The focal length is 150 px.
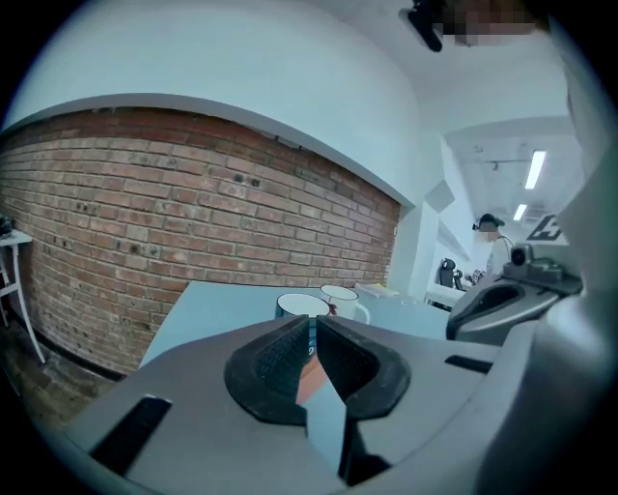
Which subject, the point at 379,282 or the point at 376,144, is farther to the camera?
the point at 379,282

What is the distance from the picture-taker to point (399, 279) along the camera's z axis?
3.248 ft

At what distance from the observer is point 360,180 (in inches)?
32.37

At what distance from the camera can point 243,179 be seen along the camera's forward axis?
530 mm

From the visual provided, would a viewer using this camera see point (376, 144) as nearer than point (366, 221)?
Yes

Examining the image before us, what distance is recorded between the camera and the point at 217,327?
0.292 meters

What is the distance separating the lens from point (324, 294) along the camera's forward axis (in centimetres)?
25.5

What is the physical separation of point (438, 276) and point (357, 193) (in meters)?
2.075

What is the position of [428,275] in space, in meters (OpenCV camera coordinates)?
(1.007, 0.245, 1.059)

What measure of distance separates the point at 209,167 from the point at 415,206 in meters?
1.276

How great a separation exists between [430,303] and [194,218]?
5.801 feet

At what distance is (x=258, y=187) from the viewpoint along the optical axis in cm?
56.3

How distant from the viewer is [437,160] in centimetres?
77.9

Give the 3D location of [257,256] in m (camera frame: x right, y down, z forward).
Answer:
(-0.231, 0.042, 0.595)

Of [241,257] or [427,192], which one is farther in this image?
[427,192]

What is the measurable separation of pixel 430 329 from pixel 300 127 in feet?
3.102

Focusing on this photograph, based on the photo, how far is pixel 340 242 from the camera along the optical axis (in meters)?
0.801
